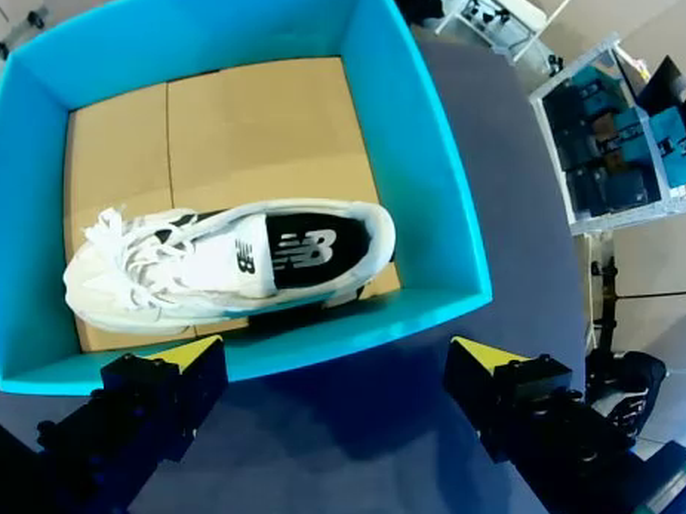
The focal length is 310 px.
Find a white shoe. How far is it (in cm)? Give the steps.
Pixel: (160, 273)
Edges: (227, 210), (232, 317)
Span in the image = √((232 − 227)² + (317 − 210)²) = 107 px
True span ≈ 6.9 cm
Distance from the camera = focal length × true span / span in the image = 310 × 6.9 / 107 = 20.0 cm
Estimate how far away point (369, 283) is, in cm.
30.5
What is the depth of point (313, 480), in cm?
26.2
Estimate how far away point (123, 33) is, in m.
0.196
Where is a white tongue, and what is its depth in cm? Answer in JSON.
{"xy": [230, 261], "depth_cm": 19.0}
